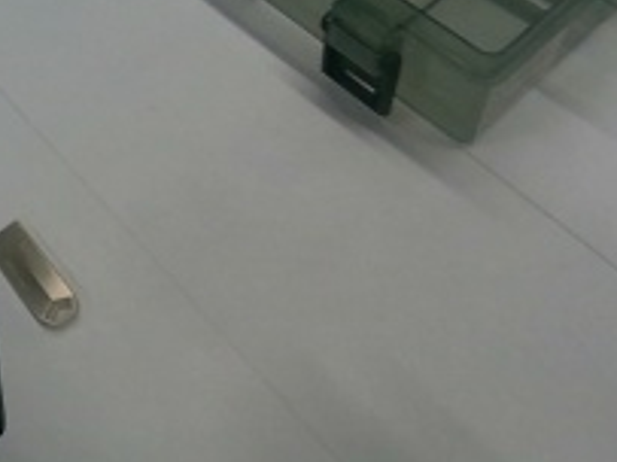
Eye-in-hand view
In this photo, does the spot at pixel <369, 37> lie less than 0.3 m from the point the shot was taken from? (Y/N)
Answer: Y
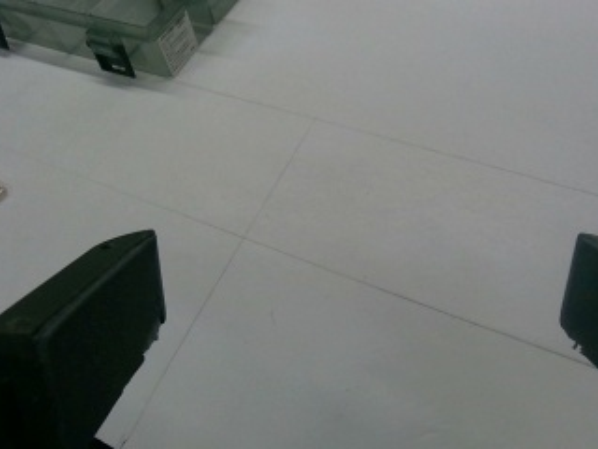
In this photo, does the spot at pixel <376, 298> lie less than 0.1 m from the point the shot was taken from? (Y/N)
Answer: N
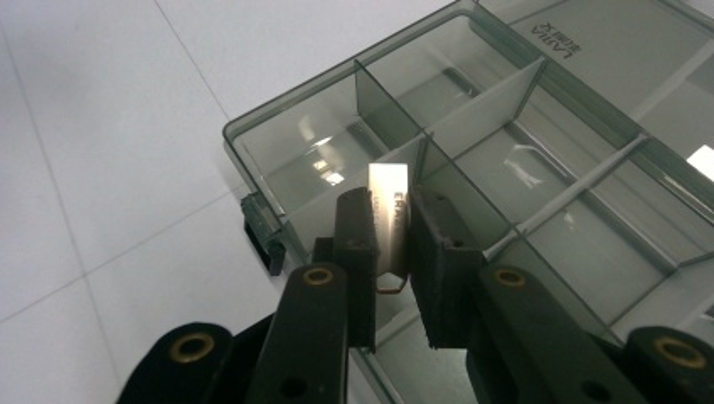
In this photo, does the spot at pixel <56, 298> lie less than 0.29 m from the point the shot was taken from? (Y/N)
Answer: Y
